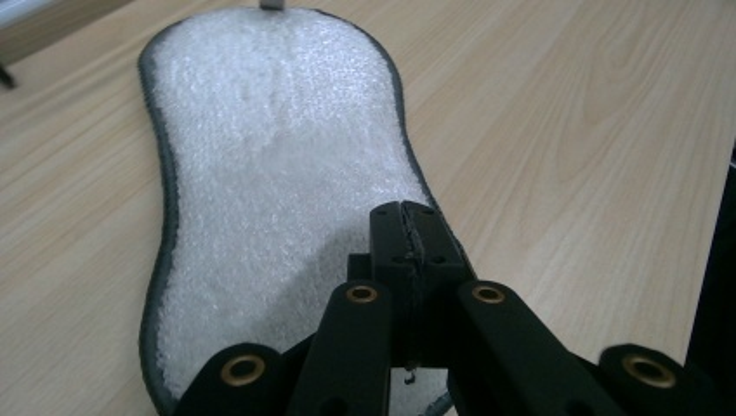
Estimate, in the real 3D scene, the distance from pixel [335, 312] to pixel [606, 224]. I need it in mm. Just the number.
142
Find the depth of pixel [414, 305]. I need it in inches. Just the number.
3
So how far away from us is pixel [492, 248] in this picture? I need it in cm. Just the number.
14
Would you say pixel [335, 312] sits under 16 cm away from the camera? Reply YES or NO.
YES.
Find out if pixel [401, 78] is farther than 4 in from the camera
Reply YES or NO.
YES.
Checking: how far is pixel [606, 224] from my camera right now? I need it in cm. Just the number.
16
